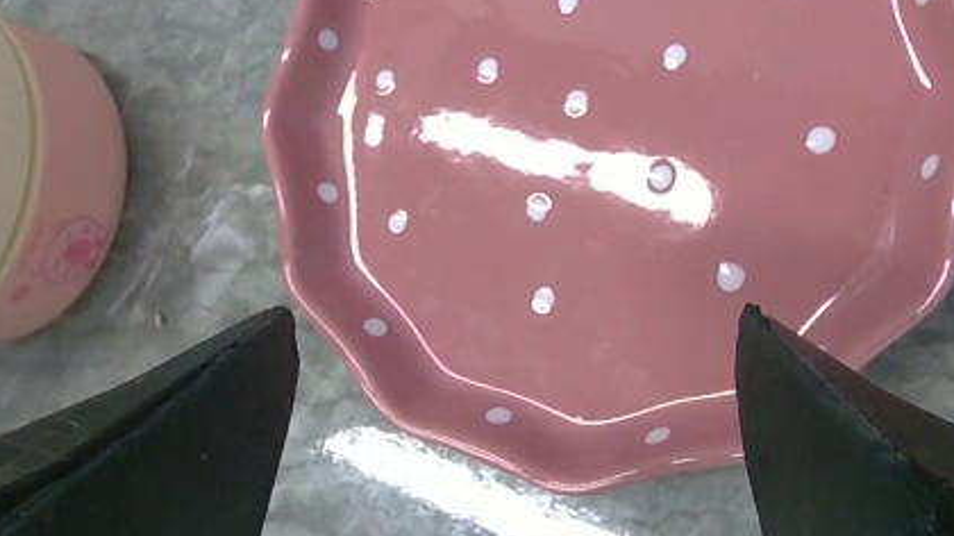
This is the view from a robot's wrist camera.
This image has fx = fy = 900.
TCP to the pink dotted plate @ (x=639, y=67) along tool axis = 106 mm.
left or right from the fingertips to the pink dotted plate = Right.
